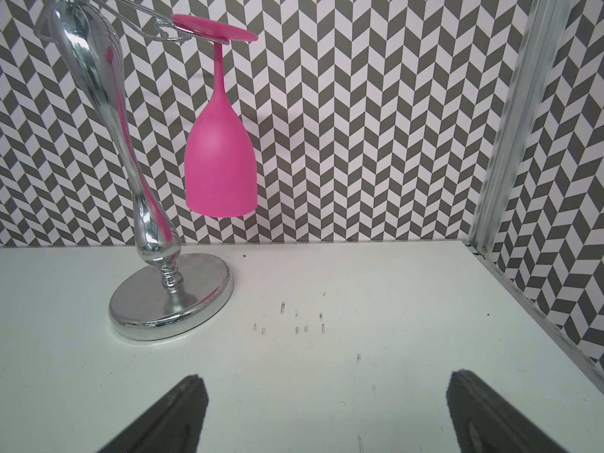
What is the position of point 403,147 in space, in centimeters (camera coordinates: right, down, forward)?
(16.7, -12.0, 42.3)

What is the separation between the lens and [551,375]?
9.86 inches

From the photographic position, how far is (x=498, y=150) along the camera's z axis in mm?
413

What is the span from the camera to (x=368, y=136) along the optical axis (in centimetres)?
41.8

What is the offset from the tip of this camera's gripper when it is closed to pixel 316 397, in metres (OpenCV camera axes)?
(0.010, 0.095, 0.138)

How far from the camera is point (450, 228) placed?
48.6cm

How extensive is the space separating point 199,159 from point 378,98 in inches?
11.31

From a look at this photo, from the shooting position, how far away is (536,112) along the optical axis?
37.1 centimetres

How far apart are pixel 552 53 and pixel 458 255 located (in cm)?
28.1

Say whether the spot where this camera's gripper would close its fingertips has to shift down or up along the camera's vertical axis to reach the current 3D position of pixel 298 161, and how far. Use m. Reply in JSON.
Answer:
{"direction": "up", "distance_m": 0.156}

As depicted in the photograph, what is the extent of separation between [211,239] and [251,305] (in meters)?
0.205

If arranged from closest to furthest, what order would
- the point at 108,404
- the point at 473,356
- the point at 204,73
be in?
the point at 108,404 < the point at 473,356 < the point at 204,73

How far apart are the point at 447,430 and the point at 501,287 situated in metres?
0.235

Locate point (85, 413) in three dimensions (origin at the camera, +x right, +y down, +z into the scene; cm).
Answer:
(-19.1, 15.3, 21.7)

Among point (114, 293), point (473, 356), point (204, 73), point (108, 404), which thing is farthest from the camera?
point (204, 73)

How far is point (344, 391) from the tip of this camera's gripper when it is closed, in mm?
175

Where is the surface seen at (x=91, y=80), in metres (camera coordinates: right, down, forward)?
(-0.186, -0.120, 0.224)

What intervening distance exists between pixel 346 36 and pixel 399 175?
0.214 metres

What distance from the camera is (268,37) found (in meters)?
0.368

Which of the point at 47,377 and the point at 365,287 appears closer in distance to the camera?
the point at 47,377

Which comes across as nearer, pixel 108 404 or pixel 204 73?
pixel 108 404

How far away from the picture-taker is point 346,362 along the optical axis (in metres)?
0.263

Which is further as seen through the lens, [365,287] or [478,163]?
[478,163]

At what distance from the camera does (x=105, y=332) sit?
0.296 meters

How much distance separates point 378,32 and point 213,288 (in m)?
0.404

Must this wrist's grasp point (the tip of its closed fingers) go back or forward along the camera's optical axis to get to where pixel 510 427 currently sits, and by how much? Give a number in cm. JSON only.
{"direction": "back", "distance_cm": 3.6}

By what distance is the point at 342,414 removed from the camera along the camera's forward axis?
22.0 centimetres
